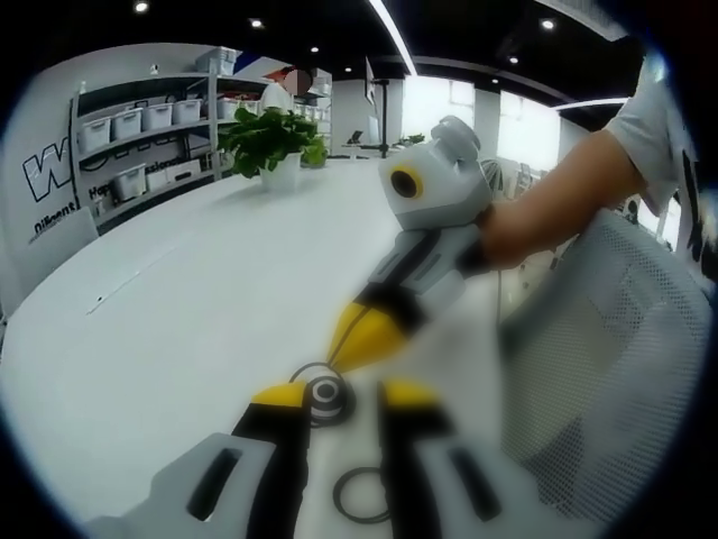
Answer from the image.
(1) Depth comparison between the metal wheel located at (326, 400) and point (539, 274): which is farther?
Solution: point (539, 274)
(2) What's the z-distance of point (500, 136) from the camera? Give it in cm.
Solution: 381.7 centimetres
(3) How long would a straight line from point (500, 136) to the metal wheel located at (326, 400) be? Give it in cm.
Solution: 572.9 centimetres
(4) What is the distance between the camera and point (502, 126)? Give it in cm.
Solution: 368.3 centimetres
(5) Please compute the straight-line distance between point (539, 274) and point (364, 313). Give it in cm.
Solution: 233.7 centimetres
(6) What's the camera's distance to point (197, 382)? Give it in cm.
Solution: 16.9 centimetres
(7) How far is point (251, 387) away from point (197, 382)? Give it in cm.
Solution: 5.8 centimetres
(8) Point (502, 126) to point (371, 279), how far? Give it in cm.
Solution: 570.4 centimetres
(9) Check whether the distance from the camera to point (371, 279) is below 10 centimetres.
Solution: nope
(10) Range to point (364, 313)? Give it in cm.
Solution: 15.5 centimetres
